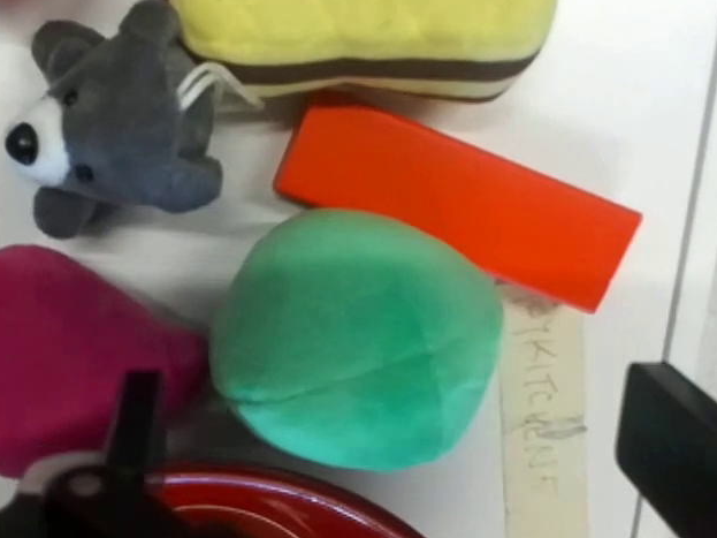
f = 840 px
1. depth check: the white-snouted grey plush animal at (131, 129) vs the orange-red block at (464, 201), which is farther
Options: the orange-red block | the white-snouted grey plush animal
the orange-red block
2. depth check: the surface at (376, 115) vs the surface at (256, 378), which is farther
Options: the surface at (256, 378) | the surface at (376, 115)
the surface at (376, 115)
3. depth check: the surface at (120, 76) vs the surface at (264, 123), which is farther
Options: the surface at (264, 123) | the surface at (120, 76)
the surface at (264, 123)
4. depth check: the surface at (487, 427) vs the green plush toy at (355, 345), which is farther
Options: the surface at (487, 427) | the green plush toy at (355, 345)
the surface at (487, 427)
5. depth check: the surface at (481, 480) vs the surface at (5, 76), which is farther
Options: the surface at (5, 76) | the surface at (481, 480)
the surface at (481, 480)
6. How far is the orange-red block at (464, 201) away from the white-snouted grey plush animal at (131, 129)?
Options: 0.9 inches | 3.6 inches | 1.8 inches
3.6 inches
